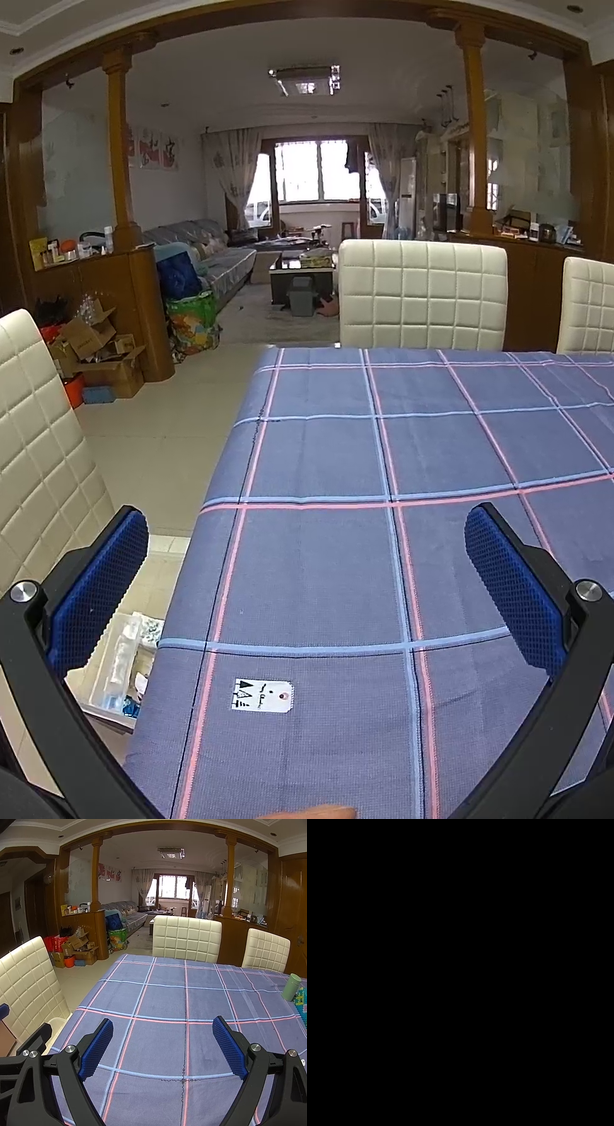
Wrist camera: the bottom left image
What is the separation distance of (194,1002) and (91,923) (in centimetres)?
226.7

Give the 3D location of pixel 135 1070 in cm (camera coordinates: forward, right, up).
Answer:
(25.7, -4.2, -20.8)

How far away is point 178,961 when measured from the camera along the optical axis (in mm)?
708

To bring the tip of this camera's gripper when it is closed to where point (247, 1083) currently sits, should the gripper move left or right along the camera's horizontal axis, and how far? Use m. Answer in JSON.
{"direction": "right", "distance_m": 0.035}

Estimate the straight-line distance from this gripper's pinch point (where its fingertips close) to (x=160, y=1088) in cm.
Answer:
21.0

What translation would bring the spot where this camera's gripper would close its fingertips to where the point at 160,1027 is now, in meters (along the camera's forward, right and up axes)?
(0.238, 0.007, -0.103)

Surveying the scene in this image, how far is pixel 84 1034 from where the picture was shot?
0.330 m

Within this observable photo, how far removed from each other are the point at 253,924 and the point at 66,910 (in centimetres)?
317.9

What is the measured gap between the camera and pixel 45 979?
0.578 m

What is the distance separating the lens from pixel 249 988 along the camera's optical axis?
51.4 centimetres

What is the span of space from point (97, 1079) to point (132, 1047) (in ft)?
0.385

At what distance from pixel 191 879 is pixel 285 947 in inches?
212.25

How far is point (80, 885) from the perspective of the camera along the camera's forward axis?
202.6 cm

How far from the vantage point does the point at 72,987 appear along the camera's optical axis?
1782 millimetres

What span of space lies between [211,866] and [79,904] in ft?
13.913

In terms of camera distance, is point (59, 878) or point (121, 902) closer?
point (59, 878)

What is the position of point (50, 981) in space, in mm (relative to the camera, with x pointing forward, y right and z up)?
(612, -530, -38)

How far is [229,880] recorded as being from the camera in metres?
1.551

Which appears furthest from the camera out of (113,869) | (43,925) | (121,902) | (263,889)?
(121,902)

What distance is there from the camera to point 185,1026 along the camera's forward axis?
1.208ft

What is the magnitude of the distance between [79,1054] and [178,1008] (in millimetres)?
385

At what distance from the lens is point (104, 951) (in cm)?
246.5

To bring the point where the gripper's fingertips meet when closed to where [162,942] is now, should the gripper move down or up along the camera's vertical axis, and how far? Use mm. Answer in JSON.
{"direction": "up", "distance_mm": 218}

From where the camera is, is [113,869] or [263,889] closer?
[263,889]

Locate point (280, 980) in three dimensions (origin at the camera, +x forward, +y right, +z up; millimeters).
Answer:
(569, 695, -34)

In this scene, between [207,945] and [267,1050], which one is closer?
[267,1050]

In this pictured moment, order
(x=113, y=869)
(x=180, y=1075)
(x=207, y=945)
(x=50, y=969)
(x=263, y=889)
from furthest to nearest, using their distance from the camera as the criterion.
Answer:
(x=113, y=869) > (x=263, y=889) > (x=207, y=945) > (x=50, y=969) > (x=180, y=1075)
